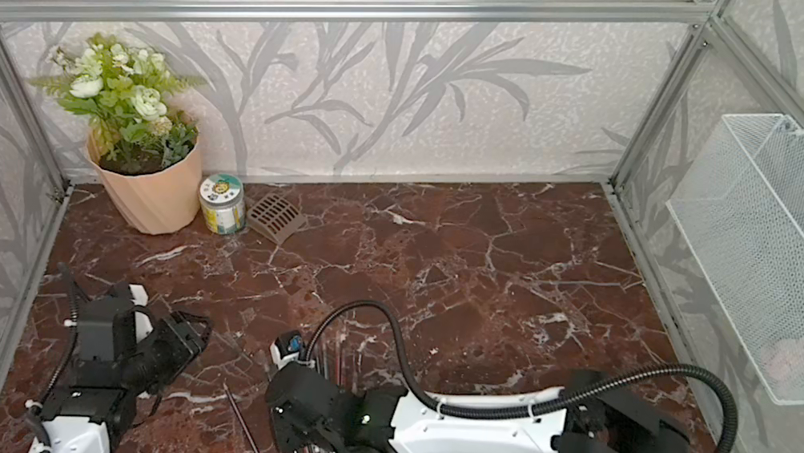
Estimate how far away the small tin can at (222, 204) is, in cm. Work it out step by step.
True size ≈ 11.9 cm
Endpoints: (220, 172), (225, 235)
Size in pixels = sqrt((225 - 220)^2 + (235 - 172)^2) = 63 px
Focal length ≈ 590 px
Depth = focal length * true size / size in pixels = 590 * 11.9 / 63 = 111.4 cm
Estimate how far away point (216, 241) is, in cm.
113.4
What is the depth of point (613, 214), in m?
1.187
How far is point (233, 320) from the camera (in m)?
1.023
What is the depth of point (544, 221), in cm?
117.0
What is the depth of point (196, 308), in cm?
104.3
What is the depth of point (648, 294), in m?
1.061
